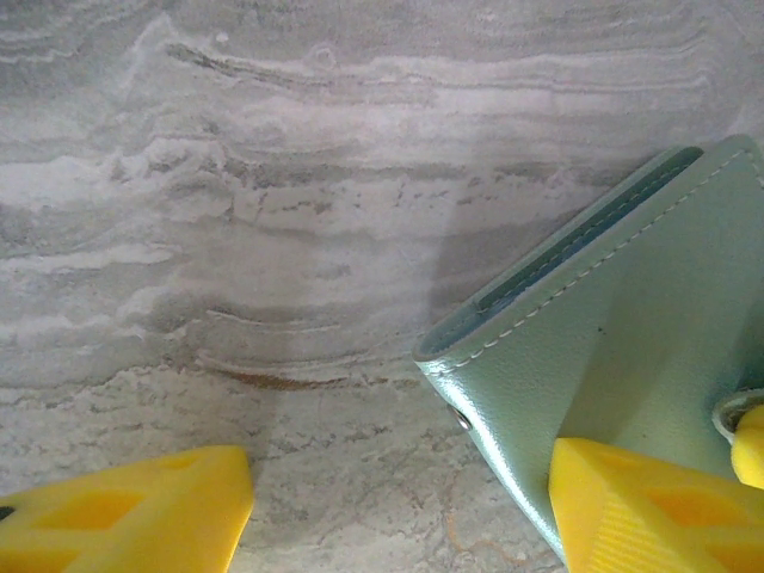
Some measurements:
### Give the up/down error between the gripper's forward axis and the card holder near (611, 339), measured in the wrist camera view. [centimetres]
2.5 up

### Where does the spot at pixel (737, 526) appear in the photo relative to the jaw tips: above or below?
below

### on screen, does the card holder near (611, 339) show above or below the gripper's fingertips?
above

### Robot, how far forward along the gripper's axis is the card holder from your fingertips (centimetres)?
0.6

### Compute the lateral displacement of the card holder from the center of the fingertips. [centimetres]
4.1 right

